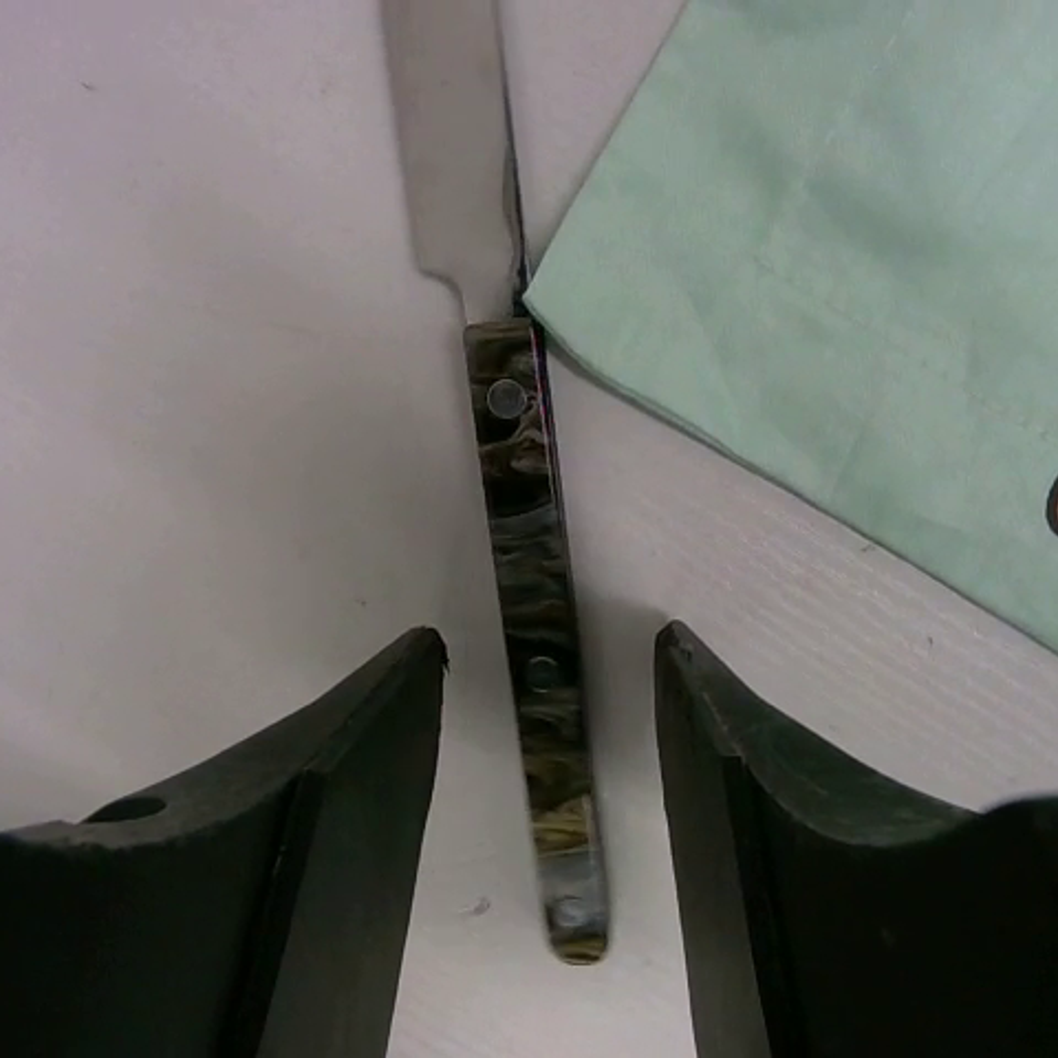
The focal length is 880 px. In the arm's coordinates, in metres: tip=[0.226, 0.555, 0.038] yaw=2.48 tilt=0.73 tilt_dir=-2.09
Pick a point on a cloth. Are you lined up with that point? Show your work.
Cloth: pixel (937, 258)
Where the gripper would land if lowered straight down: (546, 648)
Error right in the image ≈ 0.060 m
Error up in the image ≈ 0.062 m
Image right, in the arm's axes = (cos(yaw), sin(yaw)) = (cos(2.48), sin(2.48)) = (-0.789, 0.614)
Image up, in the arm's axes = (-sin(yaw), cos(yaw)) = (-0.614, -0.789)
Move = error right × image right + error up × image up = 0.060 × (-0.789, 0.614) + 0.062 × (-0.614, -0.789) = (-0.085, -0.012) m
Goal = tip + move = (0.226, 0.555) + (-0.085, -0.012) = (0.141, 0.543) m
Length of the move = √((-0.085)² + (-0.012)²) = 0.086 m
Lined up (within 0.02 m)? 0.086 ≥ 0.02, so no
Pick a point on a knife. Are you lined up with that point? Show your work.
Knife: pixel (444, 42)
Where the gripper would land if lowered straight down: (546, 648)
Error right in the image ≈ -0.014 m
Error up in the image ≈ 0.096 m
Image right, in the arm's axes = (cos(yaw), sin(yaw)) = (cos(2.48), sin(2.48)) = (-0.789, 0.614)
Image up, in the arm's axes = (-sin(yaw), cos(yaw)) = (-0.614, -0.789)
Move = error right × image right + error up × image up = -0.014 × (-0.789, 0.614) + 0.096 × (-0.614, -0.789) = (-0.048, -0.084) m
Goal = tip + move = (0.226, 0.555) + (-0.048, -0.084) = (0.178, 0.471) m
Length of the move = √((-0.048)² + (-0.084)²) = 0.097 m
Lined up (within 0.02 m)? 0.097 ≥ 0.02, so no
